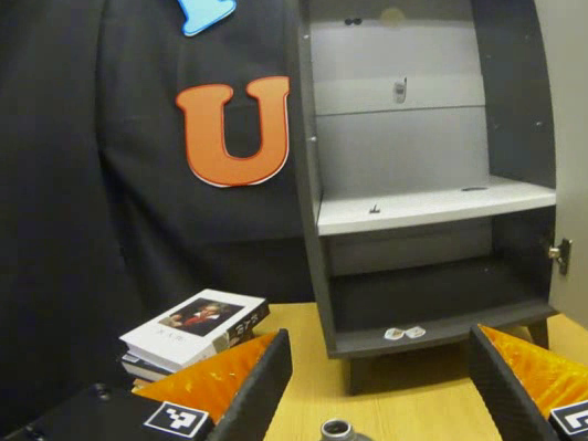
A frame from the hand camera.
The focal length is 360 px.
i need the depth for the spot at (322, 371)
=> 23.1 in.
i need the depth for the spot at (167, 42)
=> 32.2 in.
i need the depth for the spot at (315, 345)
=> 26.8 in.
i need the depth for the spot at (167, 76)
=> 32.9 in.
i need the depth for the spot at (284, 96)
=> 31.9 in.
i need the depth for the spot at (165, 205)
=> 35.4 in.
